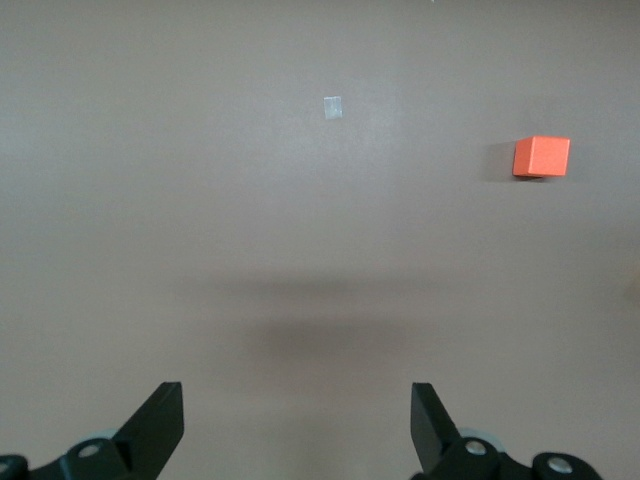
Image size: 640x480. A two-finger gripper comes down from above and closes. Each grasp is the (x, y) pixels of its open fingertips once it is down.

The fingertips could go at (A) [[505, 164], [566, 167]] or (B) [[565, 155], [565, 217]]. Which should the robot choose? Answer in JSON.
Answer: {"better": "A", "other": "slips"}

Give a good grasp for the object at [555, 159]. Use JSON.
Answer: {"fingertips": [[531, 127], [556, 184]]}

